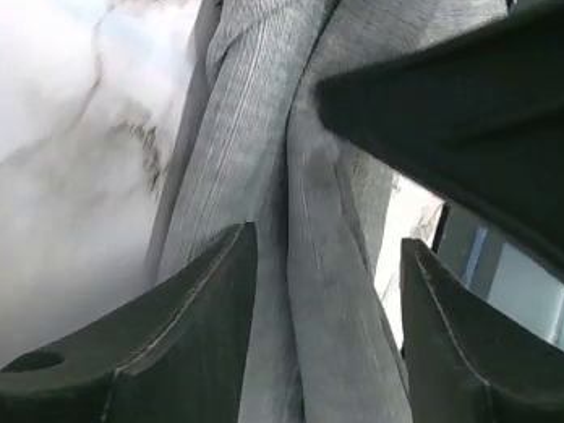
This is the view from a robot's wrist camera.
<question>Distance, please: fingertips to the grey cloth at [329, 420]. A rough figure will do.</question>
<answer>7 cm in a straight line.</answer>
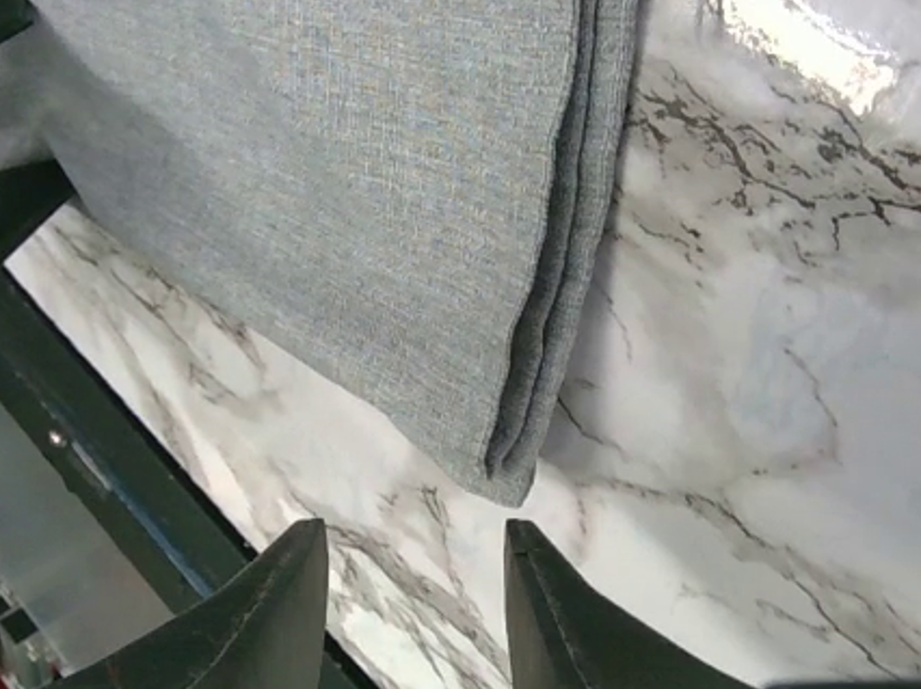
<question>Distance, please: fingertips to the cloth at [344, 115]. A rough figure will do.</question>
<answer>10 cm in a straight line.</answer>
